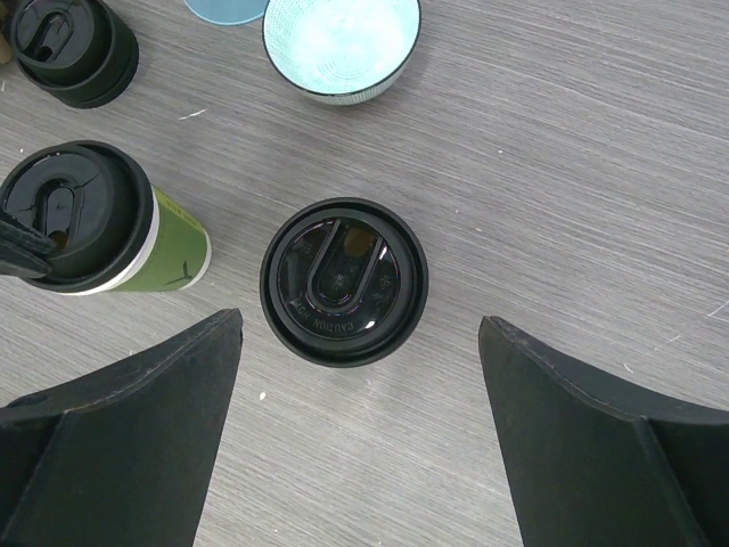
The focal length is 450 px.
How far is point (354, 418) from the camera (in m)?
0.33
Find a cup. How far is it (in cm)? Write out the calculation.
Position in the image: (122, 236)
Edge pixels: (101, 142), (109, 290)
Span in the image = √((109 - 101)² + (290 - 142)²) = 148 px
Real span ≈ 8.3 cm
Depth = focal length × real span / span in the image = 450 × 8.3 / 148 = 25.2 cm
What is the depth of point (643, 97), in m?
0.34
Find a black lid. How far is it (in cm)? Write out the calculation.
Position in the image: (345, 268)
Edge pixels: (344, 199), (344, 366)
Span in the image = 366 - 199 = 167 px
Real span ≈ 8.6 cm
Depth = focal length × real span / span in the image = 450 × 8.6 / 167 = 23.2 cm
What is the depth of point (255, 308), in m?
0.35
